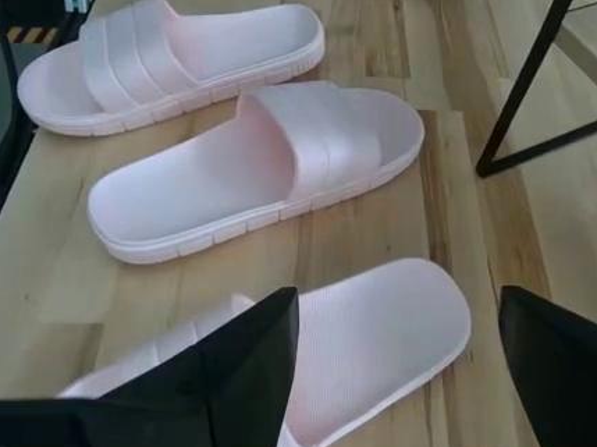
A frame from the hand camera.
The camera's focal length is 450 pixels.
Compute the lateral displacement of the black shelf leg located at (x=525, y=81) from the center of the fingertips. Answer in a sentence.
The side-to-side move that centers the gripper on the black shelf leg located at (x=525, y=81) is 3.8 in right.

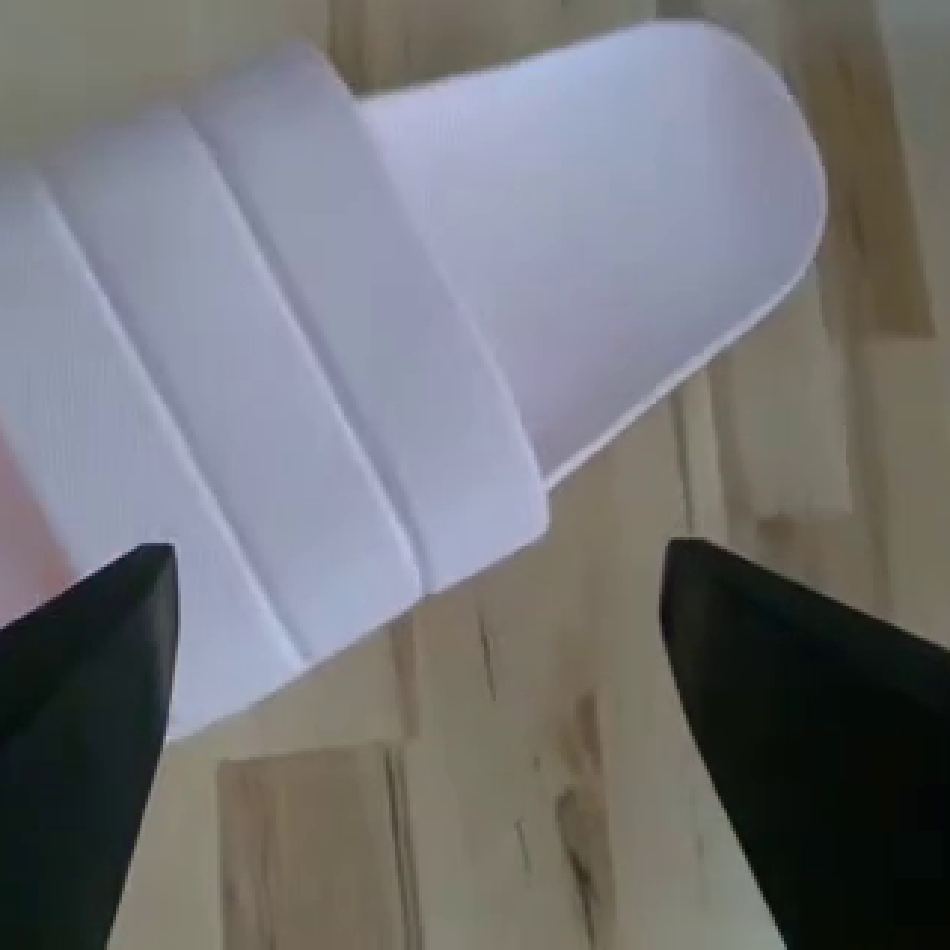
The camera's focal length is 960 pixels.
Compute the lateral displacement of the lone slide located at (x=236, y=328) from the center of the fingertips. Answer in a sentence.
The side-to-side move that centers the gripper on the lone slide located at (x=236, y=328) is 1.0 in left.

